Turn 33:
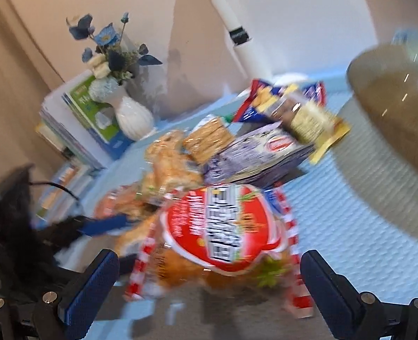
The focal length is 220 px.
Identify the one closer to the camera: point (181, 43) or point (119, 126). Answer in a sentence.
Between point (181, 43) and point (119, 126), the one that comes first in depth is point (181, 43).
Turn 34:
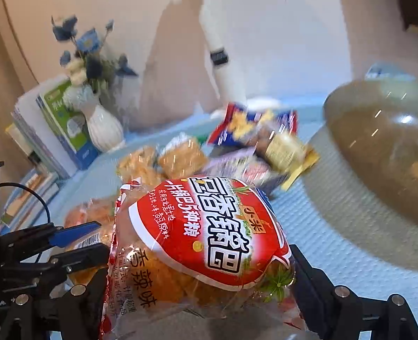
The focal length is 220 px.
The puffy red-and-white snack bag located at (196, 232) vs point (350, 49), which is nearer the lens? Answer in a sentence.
Of the puffy red-and-white snack bag located at (196, 232) and point (350, 49), nearest the camera position is the puffy red-and-white snack bag located at (196, 232).
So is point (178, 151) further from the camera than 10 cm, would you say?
Yes
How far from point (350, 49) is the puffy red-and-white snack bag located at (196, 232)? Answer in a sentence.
Between the puffy red-and-white snack bag located at (196, 232) and point (350, 49), the distance is 46.4 cm.
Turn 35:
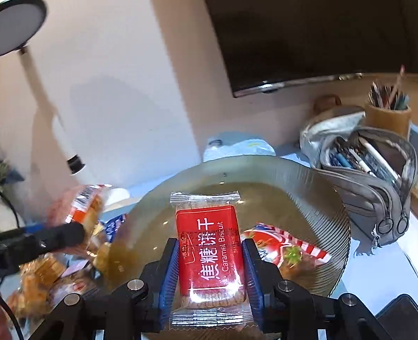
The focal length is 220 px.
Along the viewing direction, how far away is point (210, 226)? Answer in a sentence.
The z-distance from the camera to point (210, 226) is 11.3 cm.
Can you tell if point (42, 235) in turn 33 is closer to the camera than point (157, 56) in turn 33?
Yes
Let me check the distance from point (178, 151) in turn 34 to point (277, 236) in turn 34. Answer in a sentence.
The Euclidean distance from point (178, 151) in turn 34 to point (277, 236) in turn 34 measures 19.3 cm.
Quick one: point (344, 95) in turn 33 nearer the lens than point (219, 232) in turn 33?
No
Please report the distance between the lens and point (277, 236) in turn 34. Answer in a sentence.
Point (277, 236) in turn 34 has a depth from the camera of 9.5 cm.
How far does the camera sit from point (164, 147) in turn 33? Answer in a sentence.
Measured from the camera, point (164, 147) in turn 33 is 34.7 cm away.
